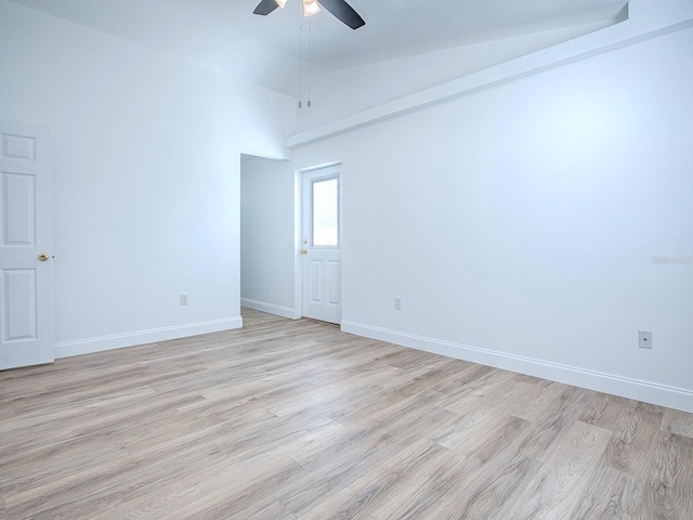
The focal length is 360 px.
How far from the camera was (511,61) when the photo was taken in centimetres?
286

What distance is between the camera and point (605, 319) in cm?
253

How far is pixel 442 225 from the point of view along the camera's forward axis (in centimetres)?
344

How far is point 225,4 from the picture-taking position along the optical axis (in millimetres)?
3168

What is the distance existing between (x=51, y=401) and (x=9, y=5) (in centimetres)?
325

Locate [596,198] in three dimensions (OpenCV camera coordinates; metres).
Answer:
(1.80, -0.44, 2.57)

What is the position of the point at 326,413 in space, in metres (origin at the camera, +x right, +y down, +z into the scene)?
(-0.12, 0.94, 2.18)

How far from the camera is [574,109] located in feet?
8.71

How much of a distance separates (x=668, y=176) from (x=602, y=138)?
0.48 metres

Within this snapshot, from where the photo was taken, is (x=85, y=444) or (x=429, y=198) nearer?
(x=85, y=444)

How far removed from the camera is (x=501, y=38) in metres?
3.02

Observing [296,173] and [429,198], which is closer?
[429,198]

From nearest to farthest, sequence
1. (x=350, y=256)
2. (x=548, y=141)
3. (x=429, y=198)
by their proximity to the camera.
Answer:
(x=548, y=141) → (x=429, y=198) → (x=350, y=256)

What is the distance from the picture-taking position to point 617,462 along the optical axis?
67.1 inches

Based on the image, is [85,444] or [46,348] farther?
[46,348]

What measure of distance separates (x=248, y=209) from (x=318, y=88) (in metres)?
2.28

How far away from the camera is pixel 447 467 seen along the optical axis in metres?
1.65

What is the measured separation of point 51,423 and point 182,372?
93 cm

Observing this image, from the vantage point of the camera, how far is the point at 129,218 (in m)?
3.64

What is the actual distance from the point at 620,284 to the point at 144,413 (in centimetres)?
325

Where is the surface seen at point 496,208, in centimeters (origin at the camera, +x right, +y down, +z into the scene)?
(129, -44, 307)

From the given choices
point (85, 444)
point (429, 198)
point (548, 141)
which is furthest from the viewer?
point (429, 198)

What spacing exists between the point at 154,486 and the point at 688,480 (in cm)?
231
